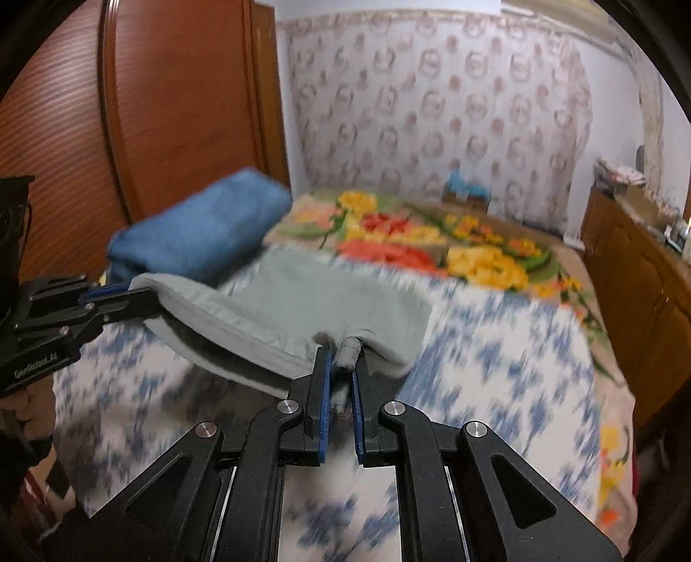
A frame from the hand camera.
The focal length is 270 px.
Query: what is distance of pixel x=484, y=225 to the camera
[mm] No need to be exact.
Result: 1070 mm
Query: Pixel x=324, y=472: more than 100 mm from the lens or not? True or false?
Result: true
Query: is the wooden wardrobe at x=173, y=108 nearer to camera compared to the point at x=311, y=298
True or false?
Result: false
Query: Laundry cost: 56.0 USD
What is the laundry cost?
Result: 56.0 USD
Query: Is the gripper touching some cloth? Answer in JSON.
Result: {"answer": "yes"}
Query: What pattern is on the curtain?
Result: The curtain has rows of repeating round, swirl-like motifs on a pale background.
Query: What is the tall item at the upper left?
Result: It is a reddish-brown wooden wardrobe.
